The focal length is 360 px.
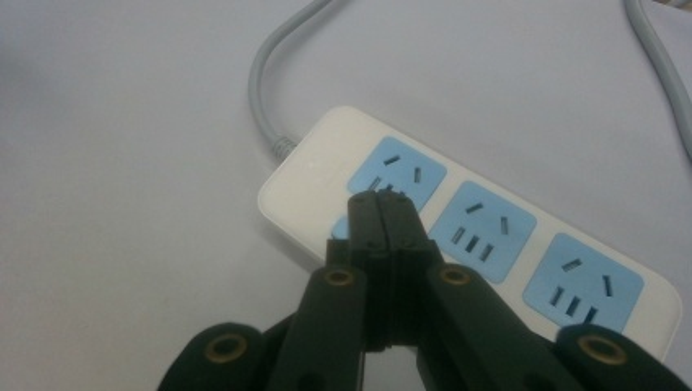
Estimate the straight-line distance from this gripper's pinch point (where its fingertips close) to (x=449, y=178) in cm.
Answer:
6.1

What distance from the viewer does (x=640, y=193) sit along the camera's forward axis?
0.584 feet

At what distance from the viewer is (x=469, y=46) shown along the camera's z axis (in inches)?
8.91

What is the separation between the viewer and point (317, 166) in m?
0.168

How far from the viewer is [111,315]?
0.180m

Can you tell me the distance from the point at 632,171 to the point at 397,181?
128 mm

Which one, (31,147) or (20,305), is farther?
(31,147)

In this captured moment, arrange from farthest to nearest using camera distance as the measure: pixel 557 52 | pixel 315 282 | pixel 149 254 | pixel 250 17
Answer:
1. pixel 250 17
2. pixel 557 52
3. pixel 149 254
4. pixel 315 282

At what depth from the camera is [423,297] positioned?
0.073 m

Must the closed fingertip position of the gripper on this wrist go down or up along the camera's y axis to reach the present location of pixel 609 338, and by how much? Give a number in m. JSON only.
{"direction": "down", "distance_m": 0.016}

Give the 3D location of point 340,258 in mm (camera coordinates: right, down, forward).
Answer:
(-1, 16, 88)

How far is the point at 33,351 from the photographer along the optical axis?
0.177m

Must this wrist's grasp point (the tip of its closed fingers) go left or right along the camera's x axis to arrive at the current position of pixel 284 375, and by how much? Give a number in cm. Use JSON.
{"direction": "left", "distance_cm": 1.7}

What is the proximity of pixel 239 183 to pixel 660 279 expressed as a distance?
19.7 centimetres

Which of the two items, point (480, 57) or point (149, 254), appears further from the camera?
point (480, 57)

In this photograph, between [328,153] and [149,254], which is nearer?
[328,153]

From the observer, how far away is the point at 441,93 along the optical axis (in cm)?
21.4

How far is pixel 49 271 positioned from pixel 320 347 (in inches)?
8.36

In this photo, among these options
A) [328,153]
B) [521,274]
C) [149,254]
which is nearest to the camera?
[521,274]

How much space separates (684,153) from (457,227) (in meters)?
0.139

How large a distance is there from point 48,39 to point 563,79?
364 mm

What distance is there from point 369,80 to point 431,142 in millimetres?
58

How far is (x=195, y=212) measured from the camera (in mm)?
198

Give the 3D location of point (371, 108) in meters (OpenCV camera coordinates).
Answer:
(0.016, -0.053, 0.215)

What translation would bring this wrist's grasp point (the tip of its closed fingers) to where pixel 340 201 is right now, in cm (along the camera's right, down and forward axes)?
(-1.1, -0.4, 4.8)

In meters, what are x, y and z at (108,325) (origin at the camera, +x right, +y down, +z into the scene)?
(-0.120, 0.066, 0.178)

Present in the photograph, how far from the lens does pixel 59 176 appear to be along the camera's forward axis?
218mm
